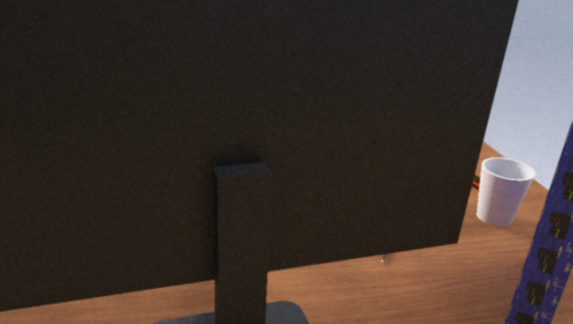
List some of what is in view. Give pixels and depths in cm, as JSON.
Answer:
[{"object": "box", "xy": [570, 206], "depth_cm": 67.0}, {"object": "cup", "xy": [502, 190], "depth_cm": 96.6}, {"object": "monitor", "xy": [185, 120], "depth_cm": 51.6}]

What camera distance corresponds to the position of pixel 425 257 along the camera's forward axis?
905mm

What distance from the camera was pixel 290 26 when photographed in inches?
20.02

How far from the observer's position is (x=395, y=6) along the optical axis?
533 mm

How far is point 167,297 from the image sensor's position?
778 millimetres

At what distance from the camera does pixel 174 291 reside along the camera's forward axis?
791 millimetres

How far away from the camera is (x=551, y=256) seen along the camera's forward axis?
0.703m

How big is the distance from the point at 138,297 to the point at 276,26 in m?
0.466

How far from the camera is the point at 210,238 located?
0.583 m

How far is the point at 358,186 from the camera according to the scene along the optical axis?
61.4 cm

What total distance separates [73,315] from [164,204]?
0.304 m

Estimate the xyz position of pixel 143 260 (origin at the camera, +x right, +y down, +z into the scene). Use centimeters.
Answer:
(-15.2, 10.5, 56.9)

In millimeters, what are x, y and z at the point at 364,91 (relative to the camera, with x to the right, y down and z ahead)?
(79, -72, 563)

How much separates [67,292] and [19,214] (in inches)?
4.13
